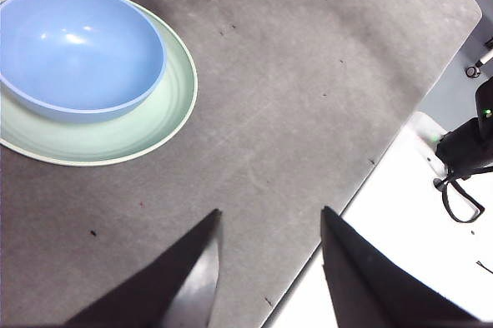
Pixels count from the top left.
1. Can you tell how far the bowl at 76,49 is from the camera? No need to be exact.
371 millimetres
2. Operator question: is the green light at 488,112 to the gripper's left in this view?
no
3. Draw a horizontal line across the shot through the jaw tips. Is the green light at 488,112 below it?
no
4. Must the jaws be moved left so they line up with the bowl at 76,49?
yes
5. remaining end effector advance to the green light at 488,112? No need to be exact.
315 millimetres
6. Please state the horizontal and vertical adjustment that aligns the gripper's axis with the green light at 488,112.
right by 248 millimetres, then down by 66 millimetres
